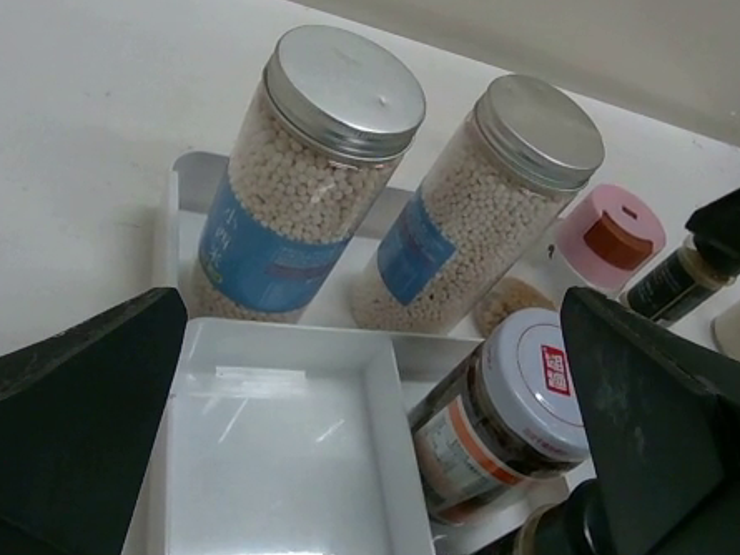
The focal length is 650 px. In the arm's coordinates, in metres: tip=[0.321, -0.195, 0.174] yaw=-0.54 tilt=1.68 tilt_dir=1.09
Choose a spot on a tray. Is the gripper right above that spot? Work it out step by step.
Tray: pixel (288, 439)
Where the gripper would land: (197, 543)
Offset right in the picture: about 0.031 m
Offset up in the picture: about 0.050 m
Picture right, in the arm's axes = (cos(yaw), sin(yaw)) = (cos(-0.54), sin(-0.54)) = (0.858, -0.514)
Picture up, in the arm's axes = (-sin(yaw), cos(yaw)) = (0.514, 0.858)
Move = offset right * picture right + offset up * picture up = 0.031 * (0.858, -0.514) + 0.050 * (0.514, 0.858) = (0.052, 0.027) m
New position = tip + move = (0.321, -0.195) + (0.052, 0.027) = (0.373, -0.168) m
Length of the move = sqrt(0.052^2 + 0.027^2) = 0.059 m
Lined up (within 0.02 m)? 0.059 >= 0.02, so no
